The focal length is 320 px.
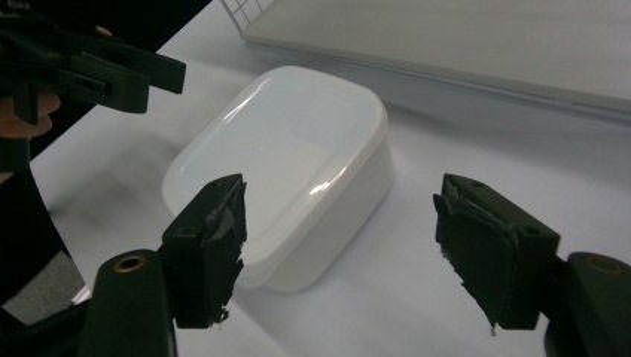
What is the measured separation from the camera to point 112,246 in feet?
0.93

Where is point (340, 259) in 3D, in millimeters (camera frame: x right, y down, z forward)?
(16, 51, 204)

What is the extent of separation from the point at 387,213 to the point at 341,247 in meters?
0.04

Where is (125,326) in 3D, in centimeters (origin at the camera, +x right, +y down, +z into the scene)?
(-3.0, 2.3, 5.1)

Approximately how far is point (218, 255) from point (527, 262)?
0.07 m

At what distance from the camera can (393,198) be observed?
8.38 inches

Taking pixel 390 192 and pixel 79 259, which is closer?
pixel 390 192

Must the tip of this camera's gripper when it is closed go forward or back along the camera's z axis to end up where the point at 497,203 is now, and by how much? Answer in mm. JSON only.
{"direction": "back", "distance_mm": 34}

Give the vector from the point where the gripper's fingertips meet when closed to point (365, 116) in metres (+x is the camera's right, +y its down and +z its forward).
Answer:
(0.018, -0.039, 0.060)

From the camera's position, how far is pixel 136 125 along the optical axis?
15.13 inches

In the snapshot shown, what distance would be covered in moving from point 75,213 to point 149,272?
342mm

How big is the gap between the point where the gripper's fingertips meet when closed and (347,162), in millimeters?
51

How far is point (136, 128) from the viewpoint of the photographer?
1.247 ft

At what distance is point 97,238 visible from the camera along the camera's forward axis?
0.30m

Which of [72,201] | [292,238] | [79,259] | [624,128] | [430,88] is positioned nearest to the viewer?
[292,238]

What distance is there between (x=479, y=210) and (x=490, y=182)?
0.13m

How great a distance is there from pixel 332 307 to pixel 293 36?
0.28 meters

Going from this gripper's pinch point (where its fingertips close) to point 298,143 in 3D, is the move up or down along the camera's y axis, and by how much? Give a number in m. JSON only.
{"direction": "up", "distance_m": 0.026}

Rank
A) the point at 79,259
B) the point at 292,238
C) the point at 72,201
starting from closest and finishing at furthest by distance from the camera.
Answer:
the point at 292,238
the point at 79,259
the point at 72,201

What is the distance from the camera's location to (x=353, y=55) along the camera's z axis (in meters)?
0.29

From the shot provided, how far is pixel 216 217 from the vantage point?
77 mm

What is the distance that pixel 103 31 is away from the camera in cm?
24.4

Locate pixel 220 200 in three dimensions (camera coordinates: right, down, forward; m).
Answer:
(-0.024, 0.006, 0.083)

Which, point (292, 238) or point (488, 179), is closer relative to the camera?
point (292, 238)

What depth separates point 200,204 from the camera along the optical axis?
81mm

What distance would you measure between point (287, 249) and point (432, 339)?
0.09 m

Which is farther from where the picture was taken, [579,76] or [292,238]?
[579,76]
